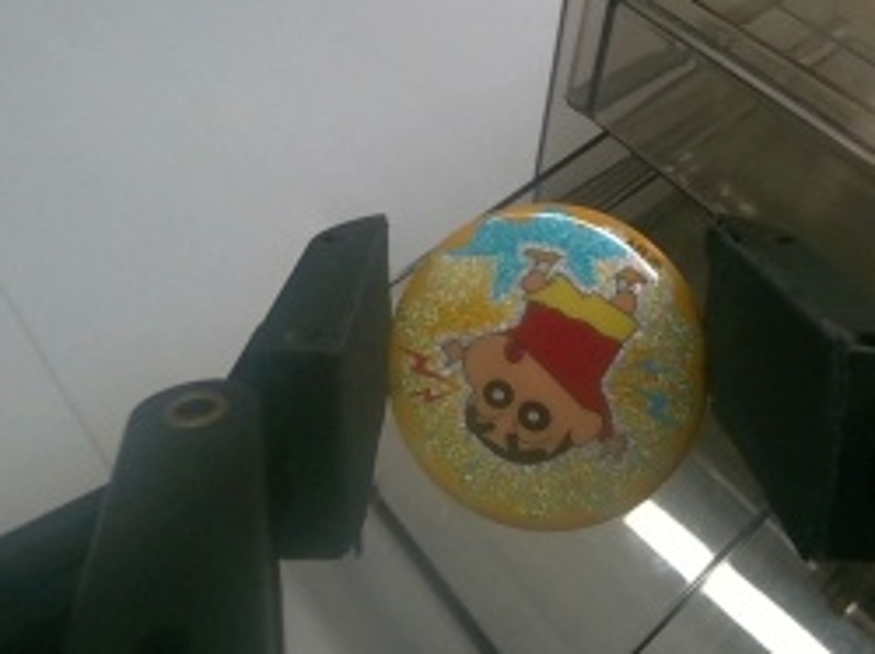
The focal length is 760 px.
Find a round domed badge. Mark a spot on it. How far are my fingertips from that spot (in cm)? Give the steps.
Where the fingertips would meet: at (542, 277), depth ≈ 11.2 cm
Round domed badge: at (547, 347), depth ≈ 8.6 cm
Forward = object depth - fingertip depth = 8.6 - 11.2 = -2.6 cm
Right of the fingertips ≈ -0.1 cm
Down from the fingertips ≈ 0.6 cm
Straight-line distance = sqrt(forward^2 + right^2 + down^2) = sqrt((-2.6)^2 + (-0.1)^2 + 0.6^2) = 2.7 cm
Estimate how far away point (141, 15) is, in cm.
28.5
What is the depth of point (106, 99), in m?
0.257
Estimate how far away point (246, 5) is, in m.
0.292
